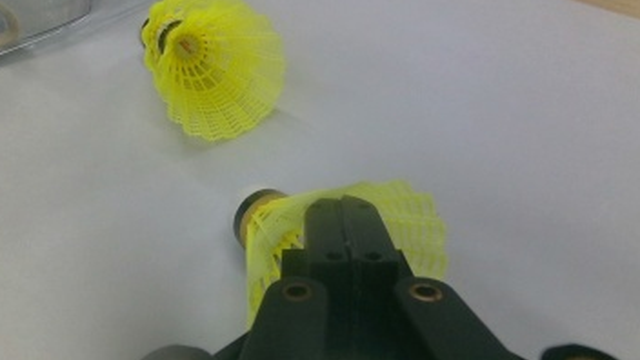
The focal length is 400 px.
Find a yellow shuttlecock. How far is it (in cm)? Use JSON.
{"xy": [215, 60], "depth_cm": 22.3}
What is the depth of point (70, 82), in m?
0.246
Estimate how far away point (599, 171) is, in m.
0.182
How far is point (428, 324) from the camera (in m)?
0.063
